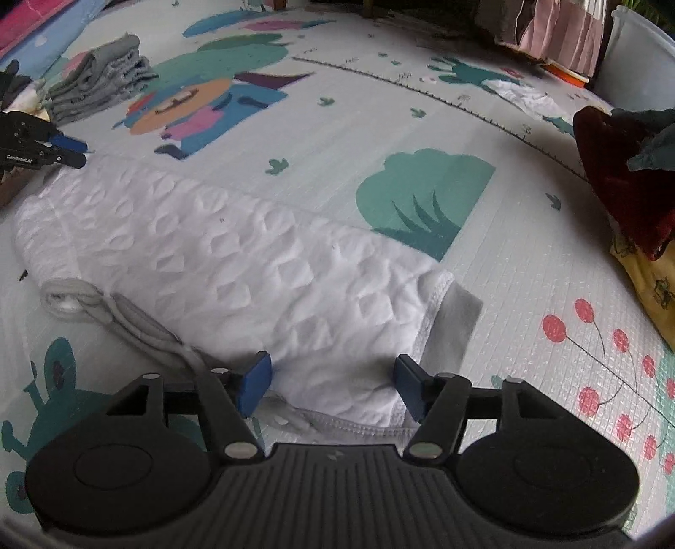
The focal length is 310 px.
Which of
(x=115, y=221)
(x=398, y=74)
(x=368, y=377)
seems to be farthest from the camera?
(x=398, y=74)

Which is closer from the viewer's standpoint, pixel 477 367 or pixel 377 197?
pixel 477 367

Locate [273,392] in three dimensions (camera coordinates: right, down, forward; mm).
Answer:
(-32, 56, 156)

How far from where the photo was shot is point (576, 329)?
0.191m

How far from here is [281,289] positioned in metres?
0.184

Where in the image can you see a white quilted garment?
(236, 262)

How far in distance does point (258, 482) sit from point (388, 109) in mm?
387

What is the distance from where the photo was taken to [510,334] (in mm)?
191

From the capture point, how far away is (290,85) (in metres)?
0.369

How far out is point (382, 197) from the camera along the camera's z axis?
0.252m

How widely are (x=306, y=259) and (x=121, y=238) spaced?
0.488 ft

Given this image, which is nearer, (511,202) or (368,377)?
(368,377)

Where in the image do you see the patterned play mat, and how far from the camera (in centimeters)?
(485,262), 22.1 centimeters

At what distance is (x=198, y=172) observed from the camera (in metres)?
0.270

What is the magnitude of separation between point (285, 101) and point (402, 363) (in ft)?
1.153

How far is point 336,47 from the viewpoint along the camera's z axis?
475mm

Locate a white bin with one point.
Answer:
(641, 59)

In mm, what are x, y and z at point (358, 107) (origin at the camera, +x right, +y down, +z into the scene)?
(29, -215, 333)

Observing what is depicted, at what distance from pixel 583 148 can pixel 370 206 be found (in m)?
0.253

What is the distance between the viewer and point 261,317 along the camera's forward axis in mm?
176
